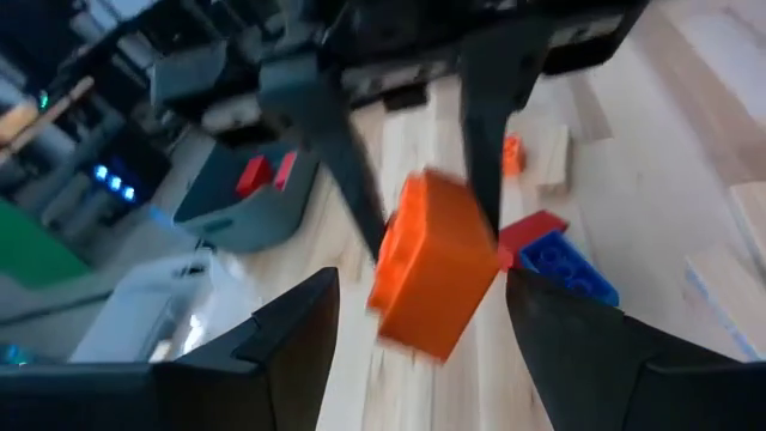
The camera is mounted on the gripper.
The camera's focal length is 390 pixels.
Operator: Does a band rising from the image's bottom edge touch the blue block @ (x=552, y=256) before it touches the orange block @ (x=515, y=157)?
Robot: yes
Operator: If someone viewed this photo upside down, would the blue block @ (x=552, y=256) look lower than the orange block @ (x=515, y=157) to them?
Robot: no
